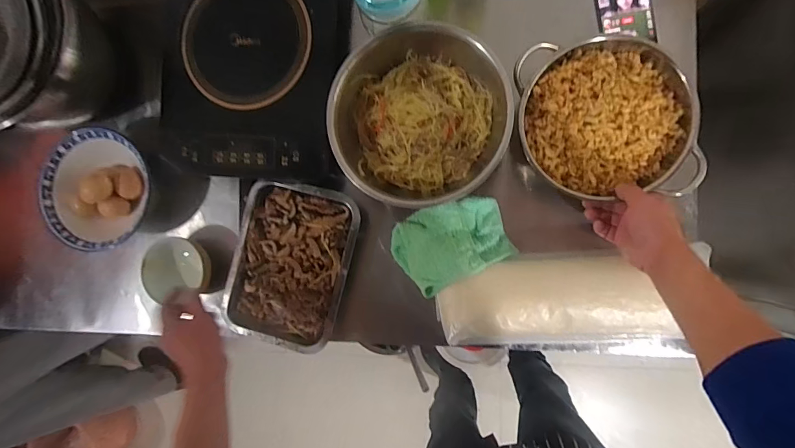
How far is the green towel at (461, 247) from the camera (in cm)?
58.6
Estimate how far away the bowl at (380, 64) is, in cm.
55.3
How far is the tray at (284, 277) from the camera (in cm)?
62.2
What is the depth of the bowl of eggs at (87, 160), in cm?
63.1
